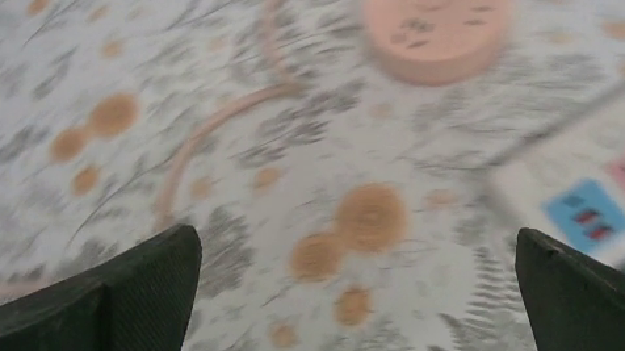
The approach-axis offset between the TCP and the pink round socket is 0.235 meters.
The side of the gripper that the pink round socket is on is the right.
